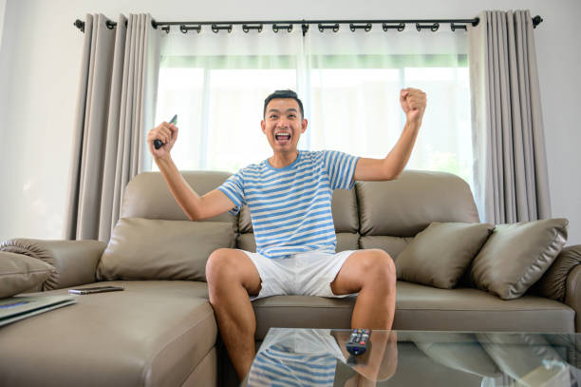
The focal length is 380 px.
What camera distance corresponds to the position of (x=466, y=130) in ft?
8.66

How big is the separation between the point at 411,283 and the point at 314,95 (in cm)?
156

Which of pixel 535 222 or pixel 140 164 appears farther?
pixel 140 164

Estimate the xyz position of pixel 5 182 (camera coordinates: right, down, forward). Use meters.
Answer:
(-2.07, -0.08, 2.78)

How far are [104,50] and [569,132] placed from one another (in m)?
3.29

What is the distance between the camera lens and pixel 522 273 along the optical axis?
4.26 feet

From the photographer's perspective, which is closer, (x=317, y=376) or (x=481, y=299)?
(x=317, y=376)

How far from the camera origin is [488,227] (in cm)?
158

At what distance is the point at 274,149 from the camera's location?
5.14 feet

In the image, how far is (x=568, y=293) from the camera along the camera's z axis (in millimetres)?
1274

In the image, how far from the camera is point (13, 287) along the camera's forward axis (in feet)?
3.35

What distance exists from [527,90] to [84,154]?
118 inches

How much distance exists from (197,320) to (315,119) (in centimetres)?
191

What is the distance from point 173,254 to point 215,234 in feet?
0.70

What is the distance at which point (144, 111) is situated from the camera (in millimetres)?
2637

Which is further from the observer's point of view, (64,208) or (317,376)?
(64,208)

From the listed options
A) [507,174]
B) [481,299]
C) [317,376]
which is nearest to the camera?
[317,376]

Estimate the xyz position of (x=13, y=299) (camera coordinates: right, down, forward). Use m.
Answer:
(-0.77, 0.29, 1.06)

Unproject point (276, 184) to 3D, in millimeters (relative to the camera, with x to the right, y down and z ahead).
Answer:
(-55, -34, 1531)

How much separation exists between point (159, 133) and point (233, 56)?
167 centimetres

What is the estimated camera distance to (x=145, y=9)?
285 cm

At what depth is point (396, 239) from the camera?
1.91m

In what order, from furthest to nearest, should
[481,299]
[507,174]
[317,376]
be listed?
[507,174], [481,299], [317,376]
